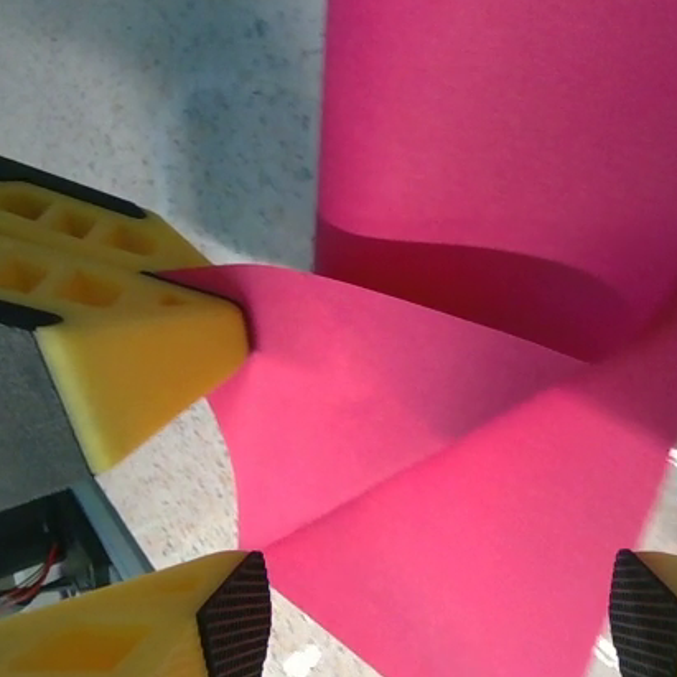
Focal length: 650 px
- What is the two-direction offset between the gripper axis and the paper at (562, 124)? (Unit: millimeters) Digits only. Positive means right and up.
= 19, 59
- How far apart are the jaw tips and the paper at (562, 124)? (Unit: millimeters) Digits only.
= 72
